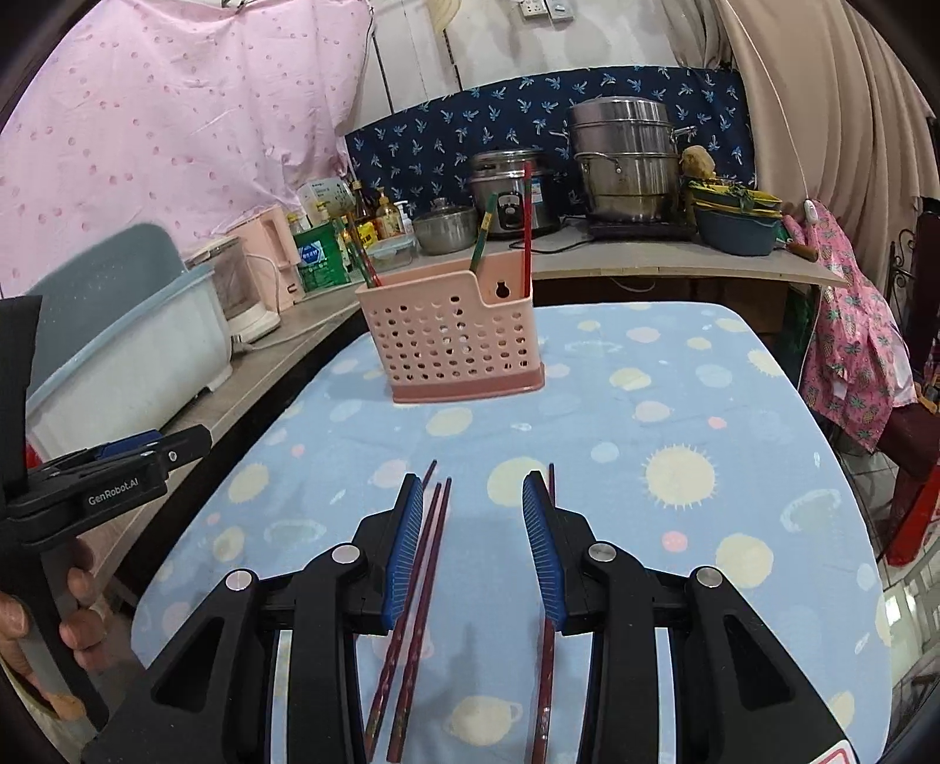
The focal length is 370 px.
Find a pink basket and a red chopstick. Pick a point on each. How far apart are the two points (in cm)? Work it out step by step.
Pink basket: at (452, 332), depth ~ 37.4 cm
Red chopstick: at (380, 701), depth ~ 16.1 cm
Difference across the image ~ 25.6 cm
Depth difference = 37.4 - 16.1 = 21.3 cm
Straight-line distance = sqrt(difference across the image**2 + depth difference**2) = sqrt(25.6**2 + 21.3**2) = 33.3 cm
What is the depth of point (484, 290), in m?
0.404
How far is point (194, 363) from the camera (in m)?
0.413
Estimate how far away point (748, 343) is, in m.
0.380
